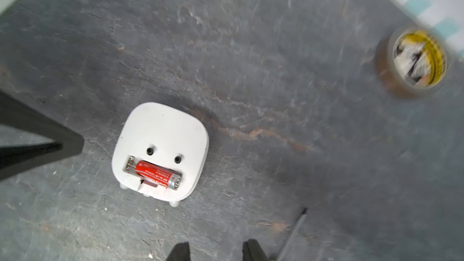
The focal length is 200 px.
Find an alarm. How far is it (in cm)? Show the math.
Location: (160, 129)
Edges: (119, 137), (203, 168)
Span in pixels = √((203 − 119)² + (168 − 137)²) = 90 px
Actual span ≈ 9.1 cm
Depth = focal length × actual span ÷ span in pixels = 200 × 9.1 ÷ 90 = 20.2 cm
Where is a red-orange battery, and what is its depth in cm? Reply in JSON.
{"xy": [156, 173], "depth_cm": 19.5}
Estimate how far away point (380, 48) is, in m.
0.286
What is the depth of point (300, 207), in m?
0.249
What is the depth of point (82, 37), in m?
0.247
